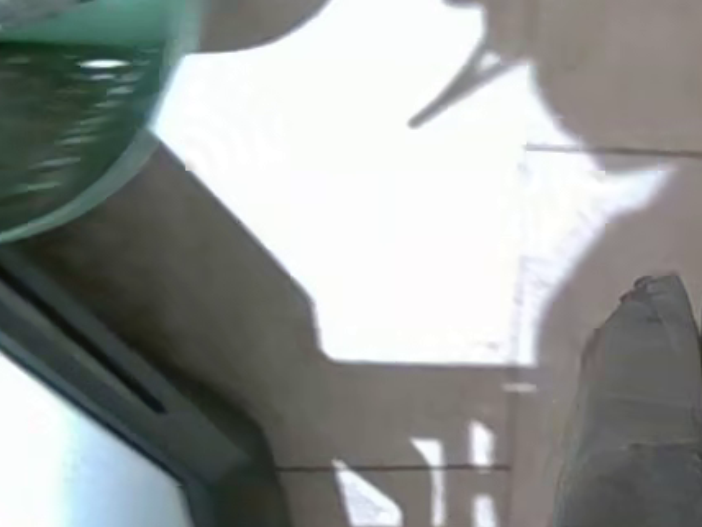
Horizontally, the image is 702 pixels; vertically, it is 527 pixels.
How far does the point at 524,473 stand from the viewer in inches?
26.51

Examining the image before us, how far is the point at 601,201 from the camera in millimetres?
632

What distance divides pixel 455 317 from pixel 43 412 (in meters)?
0.298

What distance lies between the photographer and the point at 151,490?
42.8cm

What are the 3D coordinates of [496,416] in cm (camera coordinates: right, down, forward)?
(9.1, 9.6, 66.9)

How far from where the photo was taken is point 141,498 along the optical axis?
427 millimetres

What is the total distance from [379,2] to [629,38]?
0.142 metres

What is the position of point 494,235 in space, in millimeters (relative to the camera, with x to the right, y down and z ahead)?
(86, -17, 644)

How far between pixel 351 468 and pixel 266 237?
15.5cm

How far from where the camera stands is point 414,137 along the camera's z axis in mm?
634

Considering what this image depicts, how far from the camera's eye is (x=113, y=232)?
0.669 metres

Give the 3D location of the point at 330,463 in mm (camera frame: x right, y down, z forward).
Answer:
(-12, 127, 688)

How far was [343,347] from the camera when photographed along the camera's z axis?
66.9 cm

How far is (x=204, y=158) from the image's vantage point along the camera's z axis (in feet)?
2.137

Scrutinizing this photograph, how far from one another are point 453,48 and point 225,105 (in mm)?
132

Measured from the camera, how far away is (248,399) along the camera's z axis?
0.687 metres
